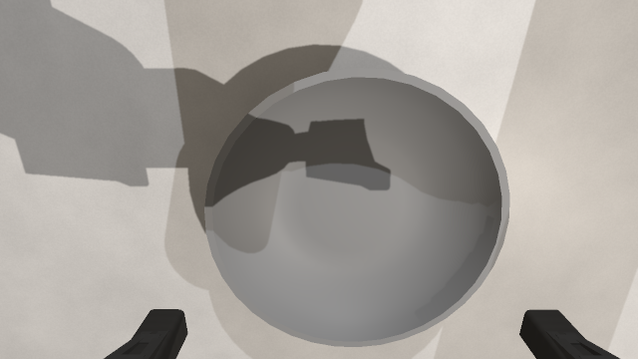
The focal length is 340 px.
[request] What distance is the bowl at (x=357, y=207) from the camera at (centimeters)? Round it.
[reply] approximately 15 centimeters
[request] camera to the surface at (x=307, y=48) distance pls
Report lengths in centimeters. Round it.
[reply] approximately 13 centimeters
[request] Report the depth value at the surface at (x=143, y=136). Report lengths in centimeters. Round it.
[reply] approximately 14 centimeters
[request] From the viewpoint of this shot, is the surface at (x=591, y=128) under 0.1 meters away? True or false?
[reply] false
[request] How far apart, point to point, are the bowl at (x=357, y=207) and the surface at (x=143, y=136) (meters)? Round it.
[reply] approximately 0.10 meters
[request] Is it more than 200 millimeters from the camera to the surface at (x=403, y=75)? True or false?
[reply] false
